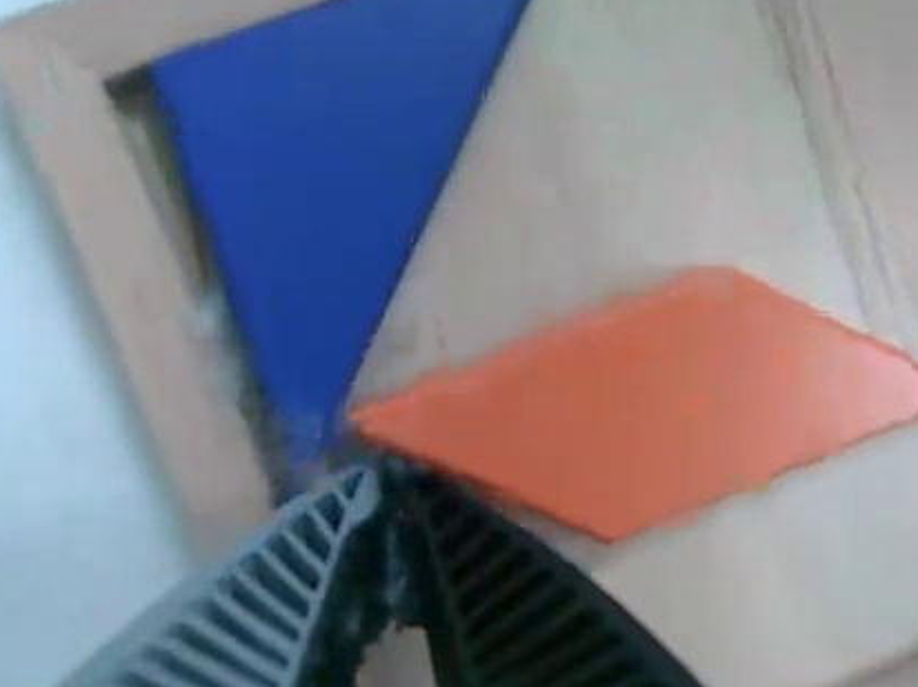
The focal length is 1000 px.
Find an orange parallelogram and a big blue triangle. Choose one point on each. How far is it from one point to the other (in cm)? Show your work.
Orange parallelogram: pixel (663, 399), depth ≈ 13.3 cm
Big blue triangle: pixel (330, 161), depth ≈ 12.7 cm
Offset across the image ≈ 5.3 cm
Depth offset = 13.3 − 12.7 = 0.6 cm
Total distance = √(offset across the image² + depth offset²) = √(5.3² + 0.6²) = 5.3 cm
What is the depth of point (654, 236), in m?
0.139
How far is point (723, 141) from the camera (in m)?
0.139
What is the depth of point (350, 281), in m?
0.128
